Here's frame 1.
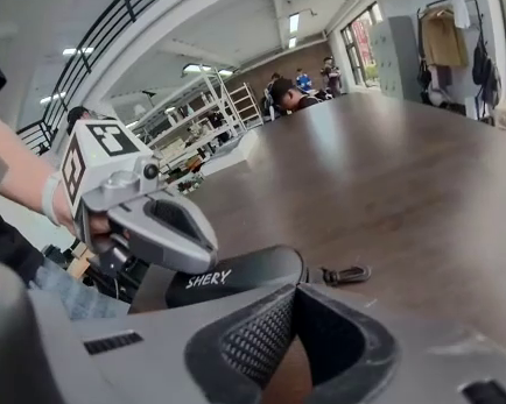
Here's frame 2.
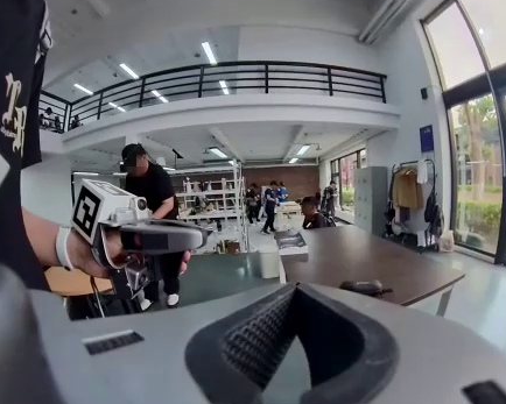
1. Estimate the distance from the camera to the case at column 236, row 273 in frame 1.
about 5.5 inches
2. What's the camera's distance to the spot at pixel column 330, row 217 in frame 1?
about 8.7 inches
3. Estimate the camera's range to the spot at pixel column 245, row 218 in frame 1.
about 12.8 inches
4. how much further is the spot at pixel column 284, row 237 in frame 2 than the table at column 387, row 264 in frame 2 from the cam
about 22.4 inches
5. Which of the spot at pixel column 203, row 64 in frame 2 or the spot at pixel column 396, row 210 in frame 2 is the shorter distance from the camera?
the spot at pixel column 396, row 210 in frame 2
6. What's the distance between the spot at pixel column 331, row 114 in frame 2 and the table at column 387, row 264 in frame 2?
about 116.1 inches
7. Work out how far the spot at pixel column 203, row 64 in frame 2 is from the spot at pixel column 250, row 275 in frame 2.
about 156.9 inches
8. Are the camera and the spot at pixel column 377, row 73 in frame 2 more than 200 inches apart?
no
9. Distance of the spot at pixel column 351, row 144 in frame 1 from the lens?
about 13.8 inches
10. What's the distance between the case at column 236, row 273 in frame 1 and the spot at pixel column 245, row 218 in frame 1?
about 7.4 inches
